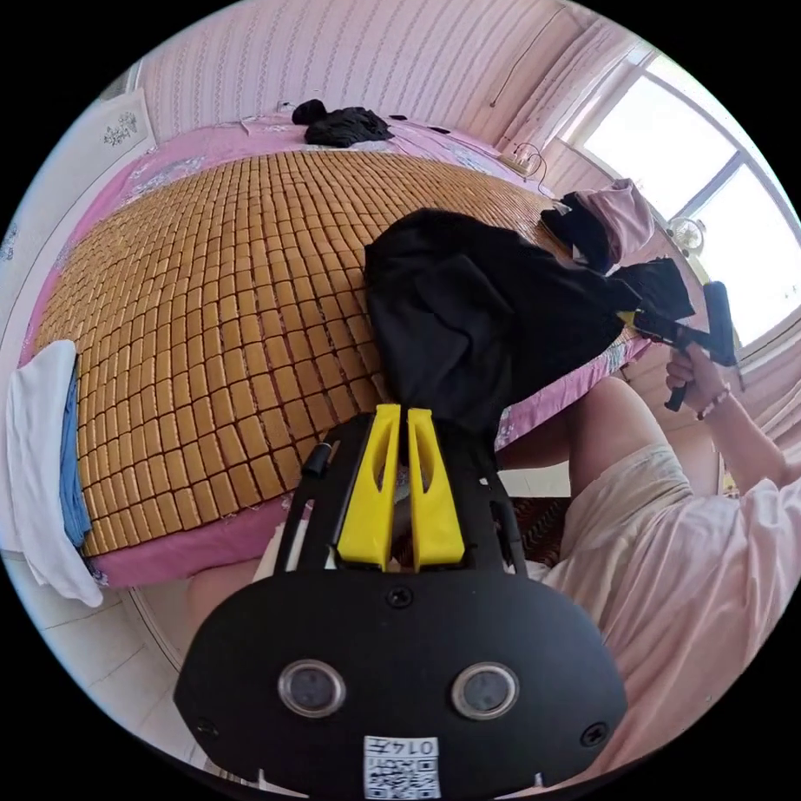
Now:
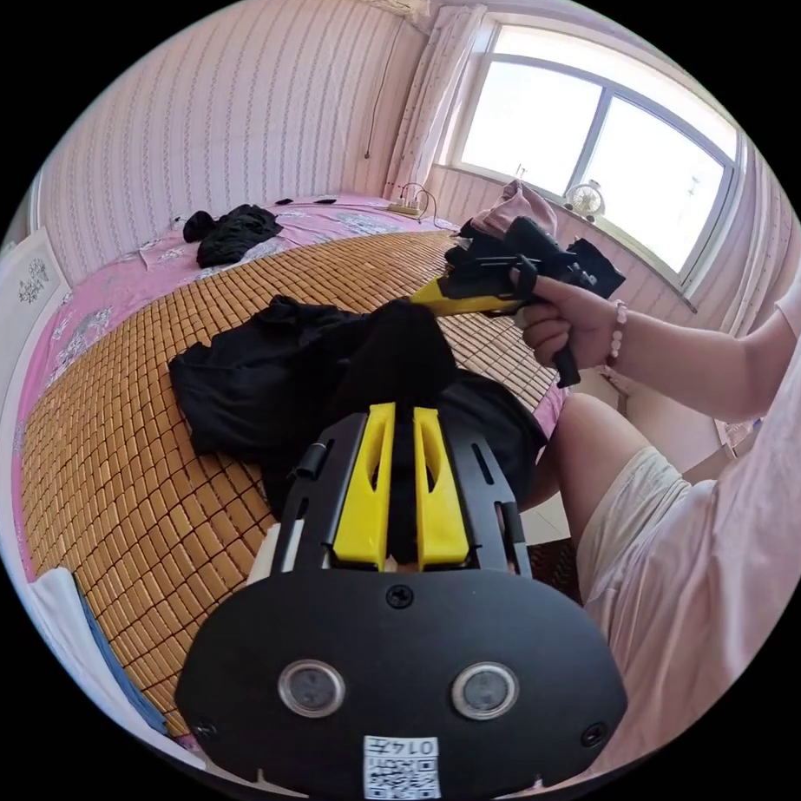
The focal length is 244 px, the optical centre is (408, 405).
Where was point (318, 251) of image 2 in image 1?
[425, 163]
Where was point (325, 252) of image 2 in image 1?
[431, 167]
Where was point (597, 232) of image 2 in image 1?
[686, 265]
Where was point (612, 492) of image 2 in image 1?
[623, 458]
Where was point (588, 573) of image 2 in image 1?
[577, 524]
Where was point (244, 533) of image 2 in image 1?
[288, 333]
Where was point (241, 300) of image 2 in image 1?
[344, 174]
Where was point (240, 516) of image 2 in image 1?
[291, 319]
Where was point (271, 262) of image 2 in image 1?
[378, 157]
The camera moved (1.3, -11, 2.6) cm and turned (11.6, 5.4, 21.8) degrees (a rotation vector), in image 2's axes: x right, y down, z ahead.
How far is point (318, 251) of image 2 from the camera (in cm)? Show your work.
Match in image 1: (425, 163)
Lens distortion: too large to triangulate
Estimated depth ≈ 64.0 cm
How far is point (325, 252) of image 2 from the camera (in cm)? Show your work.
Match in image 1: (431, 167)
Lens distortion: too large to triangulate
Estimated depth ≈ 63.7 cm
